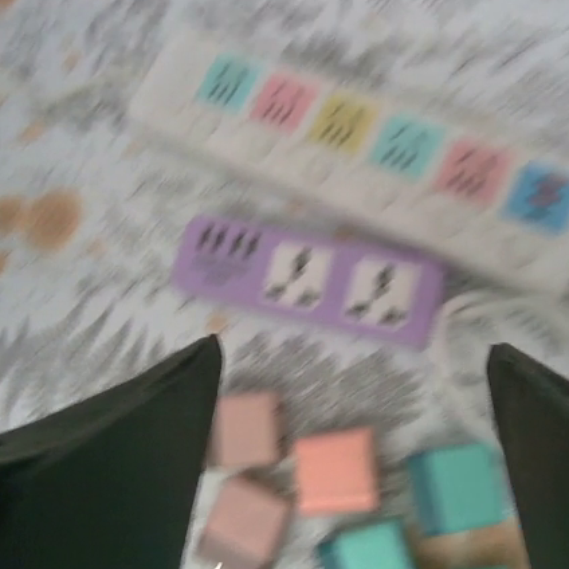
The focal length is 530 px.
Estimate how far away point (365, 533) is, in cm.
27.2
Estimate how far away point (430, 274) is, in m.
0.289
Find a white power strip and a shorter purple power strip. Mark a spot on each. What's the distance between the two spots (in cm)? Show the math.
White power strip: pixel (430, 180), depth ≈ 30.1 cm
Shorter purple power strip: pixel (354, 287), depth ≈ 29.5 cm
Offset in the image plane ≈ 7.5 cm
Depth offset = 30.1 − 29.5 = 0.6 cm
Total distance = √(offset in the image plane² + depth offset²) = √(7.5² + 0.6²) = 7.5 cm
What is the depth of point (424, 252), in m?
0.296
